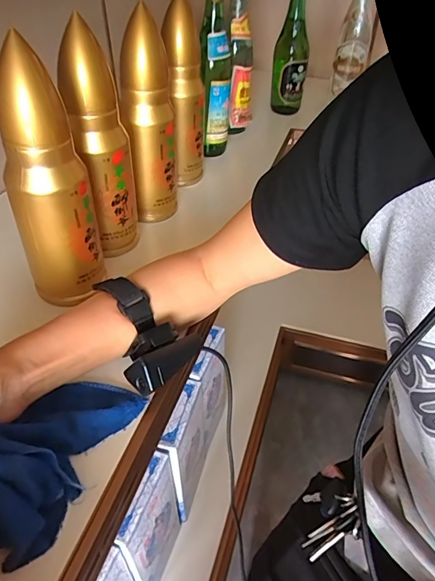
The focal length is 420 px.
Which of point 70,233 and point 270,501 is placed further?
point 270,501

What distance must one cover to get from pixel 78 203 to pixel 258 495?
0.867m

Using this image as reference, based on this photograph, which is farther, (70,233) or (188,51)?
(188,51)

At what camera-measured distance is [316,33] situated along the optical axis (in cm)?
102.7

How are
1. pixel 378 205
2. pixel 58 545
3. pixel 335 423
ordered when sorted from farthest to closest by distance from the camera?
pixel 335 423, pixel 58 545, pixel 378 205

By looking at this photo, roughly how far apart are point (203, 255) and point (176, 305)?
0.187 ft

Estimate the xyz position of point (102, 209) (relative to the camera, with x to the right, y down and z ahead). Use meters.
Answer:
(-0.129, -0.091, 0.475)

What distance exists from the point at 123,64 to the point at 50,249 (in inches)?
9.15

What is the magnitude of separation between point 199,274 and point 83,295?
0.136m

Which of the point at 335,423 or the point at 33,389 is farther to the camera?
the point at 335,423

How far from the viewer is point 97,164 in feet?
1.429

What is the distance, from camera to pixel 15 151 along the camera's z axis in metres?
0.347

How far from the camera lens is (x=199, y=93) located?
57.8 cm

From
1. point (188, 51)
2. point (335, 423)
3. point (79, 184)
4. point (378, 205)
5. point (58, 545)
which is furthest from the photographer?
point (335, 423)

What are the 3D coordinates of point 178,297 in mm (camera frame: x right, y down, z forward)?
(-37, 6, 391)

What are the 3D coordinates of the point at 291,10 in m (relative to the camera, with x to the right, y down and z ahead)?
(0.142, -0.534, 0.784)

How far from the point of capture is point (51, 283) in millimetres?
430

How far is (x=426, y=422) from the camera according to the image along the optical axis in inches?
10.03

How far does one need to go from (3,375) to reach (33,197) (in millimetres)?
157

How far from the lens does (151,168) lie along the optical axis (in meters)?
0.522

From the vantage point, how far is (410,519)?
13.17 inches

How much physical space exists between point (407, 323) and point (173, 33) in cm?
47.4

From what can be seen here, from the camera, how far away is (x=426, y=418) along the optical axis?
0.254m
